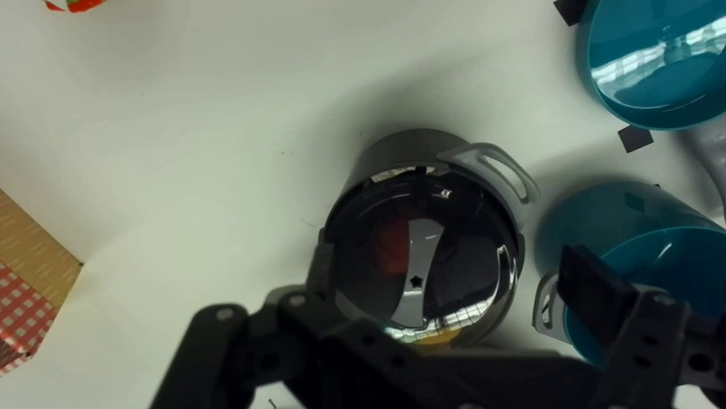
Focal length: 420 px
In three-dimensional space, how far apart are pixel (705, 310) and pixel (680, 145) in inches? Number only.

4.5

What's the depth of pixel (466, 110) in this frame in inches? Number only.

11.4

Pixel (564, 203) — depth in inches? Number only.

12.4

What is the distance between the camera and pixel (680, 145) in inches? Number only.

11.5

